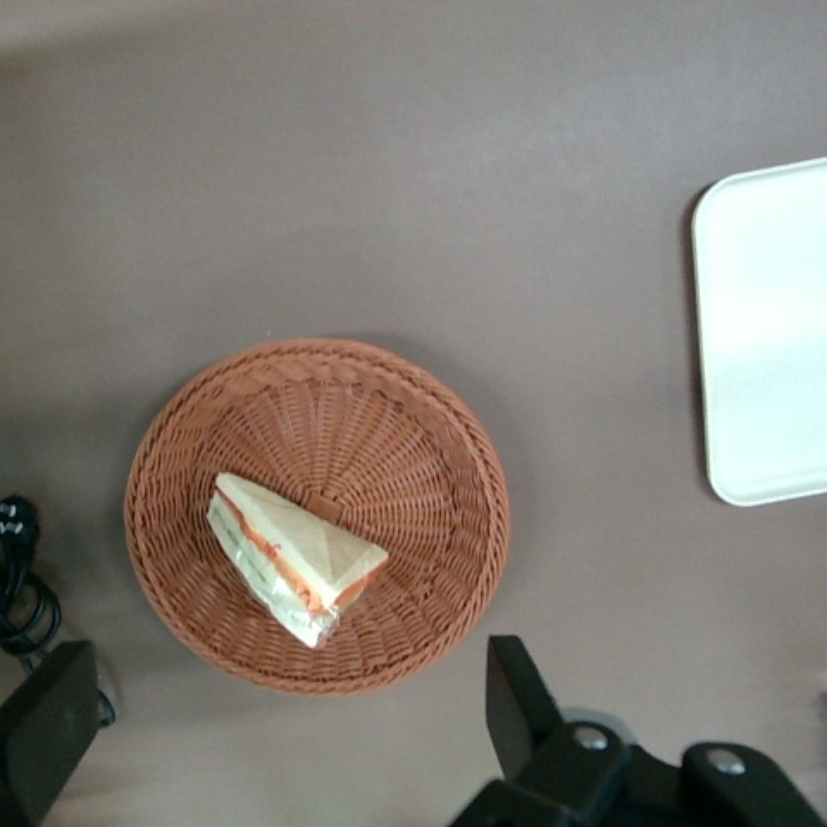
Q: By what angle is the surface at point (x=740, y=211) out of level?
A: about 0 deg
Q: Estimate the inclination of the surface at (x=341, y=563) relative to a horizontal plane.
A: about 88 deg
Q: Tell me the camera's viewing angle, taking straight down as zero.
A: about 14 deg
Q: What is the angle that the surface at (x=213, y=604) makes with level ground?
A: about 55 deg
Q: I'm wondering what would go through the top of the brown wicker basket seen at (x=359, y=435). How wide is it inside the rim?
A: about 27.5 cm
